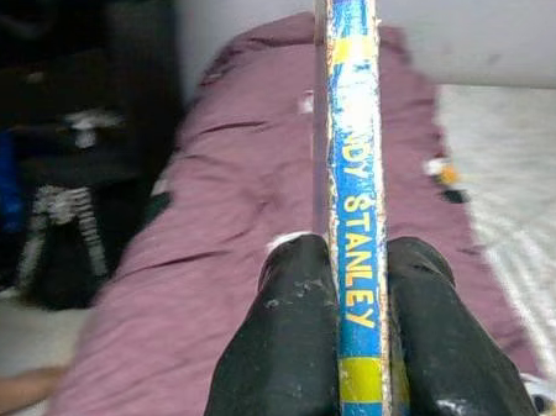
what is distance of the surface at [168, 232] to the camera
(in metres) 0.707 metres
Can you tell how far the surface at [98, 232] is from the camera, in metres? 1.055 metres
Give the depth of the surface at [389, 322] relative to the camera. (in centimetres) 6.9 centimetres
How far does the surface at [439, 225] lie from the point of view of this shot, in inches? 27.6 inches
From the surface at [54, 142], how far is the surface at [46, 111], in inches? 2.5 inches
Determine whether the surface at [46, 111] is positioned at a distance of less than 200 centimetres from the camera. yes
